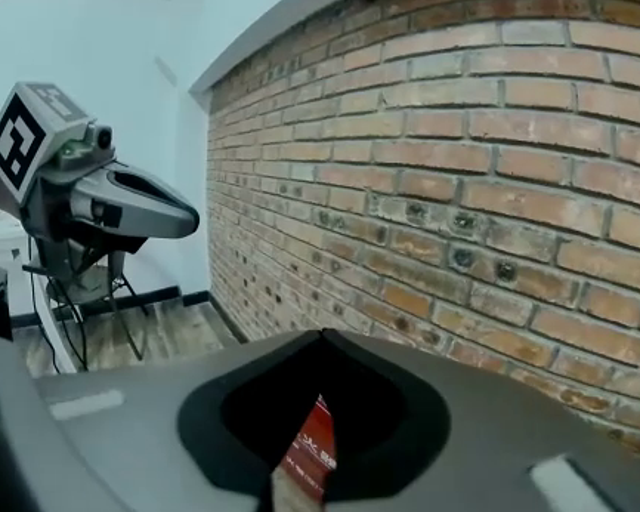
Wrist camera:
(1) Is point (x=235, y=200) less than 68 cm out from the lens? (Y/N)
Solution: N
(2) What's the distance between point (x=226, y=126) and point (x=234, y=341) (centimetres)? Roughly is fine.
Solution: 122
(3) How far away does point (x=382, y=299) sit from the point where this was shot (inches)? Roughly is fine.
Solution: 20
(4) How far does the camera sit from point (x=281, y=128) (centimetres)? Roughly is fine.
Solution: 66
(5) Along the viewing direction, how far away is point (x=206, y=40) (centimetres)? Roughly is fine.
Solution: 74
